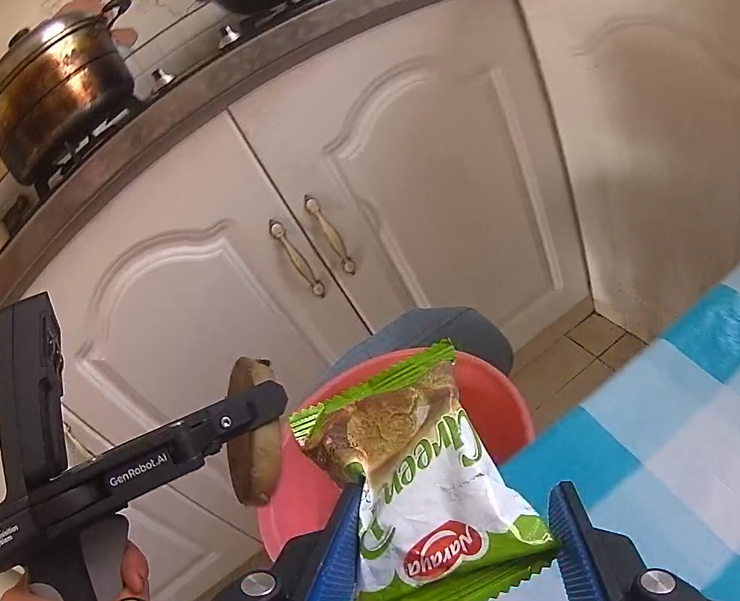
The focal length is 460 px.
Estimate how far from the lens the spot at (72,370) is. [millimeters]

about 522 millimeters

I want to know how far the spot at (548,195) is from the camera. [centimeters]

about 71.7 centimeters

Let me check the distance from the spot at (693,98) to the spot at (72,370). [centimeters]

about 82.0 centimeters

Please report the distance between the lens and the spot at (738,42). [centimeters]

about 28.9 centimeters

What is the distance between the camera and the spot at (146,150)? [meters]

about 0.452 meters

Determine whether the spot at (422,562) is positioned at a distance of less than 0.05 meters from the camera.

no

